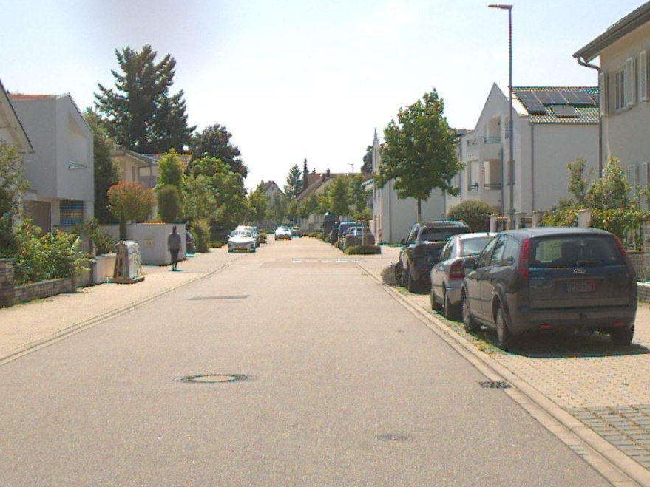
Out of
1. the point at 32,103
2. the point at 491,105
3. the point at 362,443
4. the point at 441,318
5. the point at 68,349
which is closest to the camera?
the point at 362,443

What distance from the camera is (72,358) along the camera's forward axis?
15.8m

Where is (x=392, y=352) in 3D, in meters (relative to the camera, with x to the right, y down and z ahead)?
(0.91, 1.40, 16.05)

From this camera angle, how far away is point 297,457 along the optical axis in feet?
27.5

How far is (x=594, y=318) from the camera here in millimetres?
14530

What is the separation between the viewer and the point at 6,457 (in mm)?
8647

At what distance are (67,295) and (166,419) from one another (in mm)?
20651

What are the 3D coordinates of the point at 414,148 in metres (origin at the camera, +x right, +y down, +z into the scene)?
(2.61, -2.62, 34.67)

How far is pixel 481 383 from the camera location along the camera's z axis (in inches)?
501

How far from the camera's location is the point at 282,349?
1619cm

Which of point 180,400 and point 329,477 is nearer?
point 329,477

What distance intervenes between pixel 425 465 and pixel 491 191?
234 ft

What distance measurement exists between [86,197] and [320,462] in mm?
50852

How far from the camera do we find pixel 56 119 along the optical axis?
5043 cm

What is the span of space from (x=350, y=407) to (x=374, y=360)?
430 cm

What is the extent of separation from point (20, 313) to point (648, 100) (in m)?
17.7

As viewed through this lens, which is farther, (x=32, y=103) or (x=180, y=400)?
(x=32, y=103)

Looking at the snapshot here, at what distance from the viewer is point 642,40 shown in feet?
108

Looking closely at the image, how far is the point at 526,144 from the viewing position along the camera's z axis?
71.5 m

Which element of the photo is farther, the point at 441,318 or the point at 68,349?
the point at 441,318

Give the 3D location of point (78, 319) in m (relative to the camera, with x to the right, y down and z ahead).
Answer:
(-4.66, 1.38, 22.82)

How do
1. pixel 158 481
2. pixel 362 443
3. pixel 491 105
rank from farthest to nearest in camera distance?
pixel 491 105 → pixel 362 443 → pixel 158 481

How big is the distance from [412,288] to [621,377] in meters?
17.2
